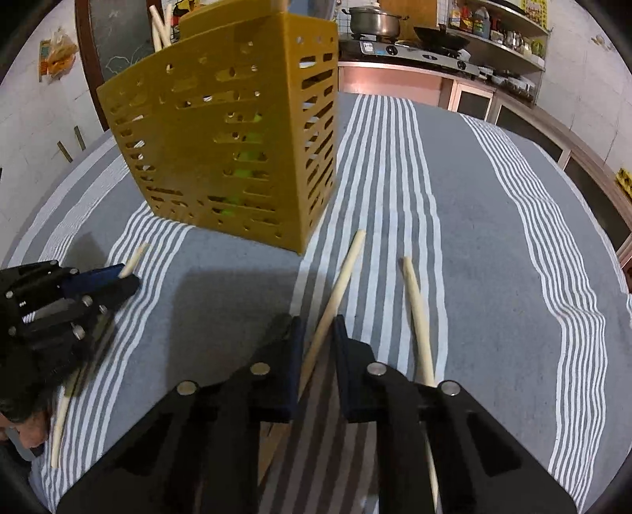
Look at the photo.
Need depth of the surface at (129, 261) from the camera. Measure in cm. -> approximately 14.8 centimeters
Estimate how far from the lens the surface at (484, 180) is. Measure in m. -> approximately 0.193 meters
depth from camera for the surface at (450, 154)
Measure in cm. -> approximately 22.0 centimeters
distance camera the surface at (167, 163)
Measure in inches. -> approximately 4.8 inches
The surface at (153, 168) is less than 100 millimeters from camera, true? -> no
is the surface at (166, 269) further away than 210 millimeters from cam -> no
